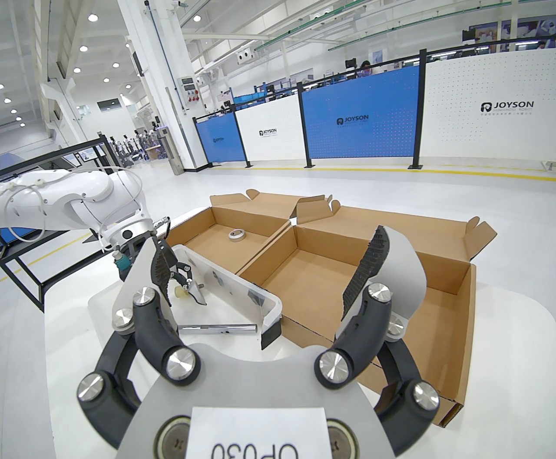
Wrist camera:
How far away from the viewer does the tray @ (234, 282) sit? (Unit: cm) Digits only. Answer: 34
Give an estimate of the distance between the surface at (419, 342) and the tray @ (234, 282). (Unit: cm) Digits only. Answer: 28
Please report the distance between the lens and the surface at (478, 392). (Unit: cm) Digits only. Answer: 21
